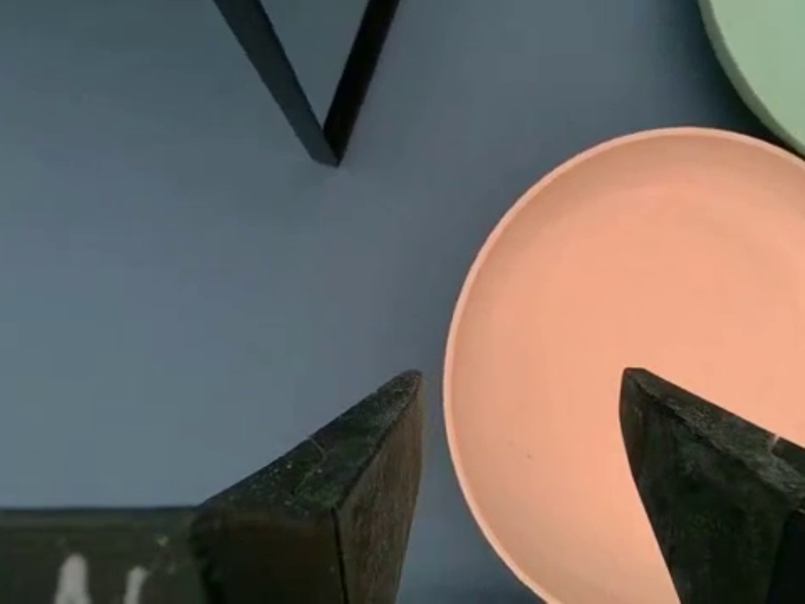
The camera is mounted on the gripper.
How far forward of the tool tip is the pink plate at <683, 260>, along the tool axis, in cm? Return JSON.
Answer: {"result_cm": 11.6}
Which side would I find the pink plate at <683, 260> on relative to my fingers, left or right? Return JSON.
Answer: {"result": "right"}
